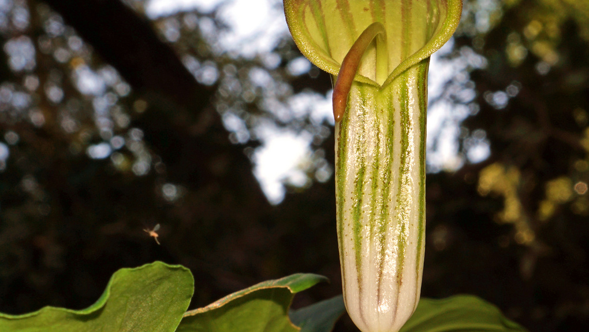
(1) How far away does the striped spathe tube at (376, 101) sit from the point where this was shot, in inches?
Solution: 4.5 in
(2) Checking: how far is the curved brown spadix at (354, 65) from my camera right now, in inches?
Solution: 4.4 in
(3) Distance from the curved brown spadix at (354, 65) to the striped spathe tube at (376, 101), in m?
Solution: 0.006 m
